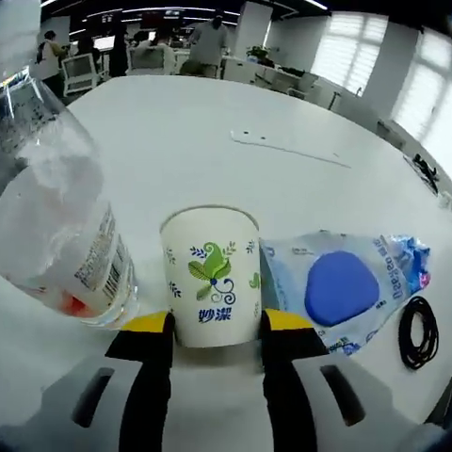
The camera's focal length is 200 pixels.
What's the grasp width for the paper cup? Answer: 2 inches
Report the depth value at the paper cup. Answer: 4 inches
